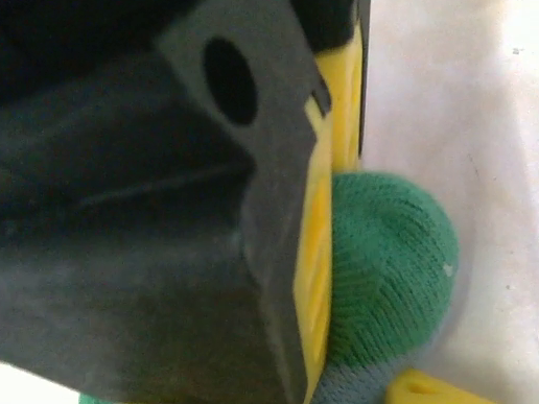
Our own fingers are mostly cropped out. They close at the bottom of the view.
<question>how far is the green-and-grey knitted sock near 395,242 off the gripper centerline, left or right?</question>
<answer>1.2 centimetres to the right.</answer>
